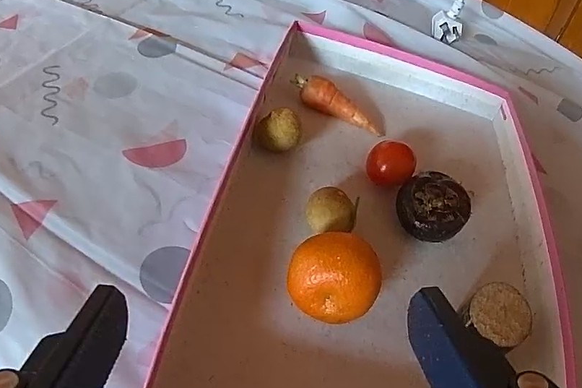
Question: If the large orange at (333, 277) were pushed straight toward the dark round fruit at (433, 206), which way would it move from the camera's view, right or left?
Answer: right

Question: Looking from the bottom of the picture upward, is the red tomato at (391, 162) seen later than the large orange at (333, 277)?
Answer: yes

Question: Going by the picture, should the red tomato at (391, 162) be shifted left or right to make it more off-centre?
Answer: right

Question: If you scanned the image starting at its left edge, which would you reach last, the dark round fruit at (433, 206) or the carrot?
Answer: the dark round fruit

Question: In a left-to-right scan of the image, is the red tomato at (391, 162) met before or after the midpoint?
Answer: after

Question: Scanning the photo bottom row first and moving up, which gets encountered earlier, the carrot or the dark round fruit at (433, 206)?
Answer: the dark round fruit

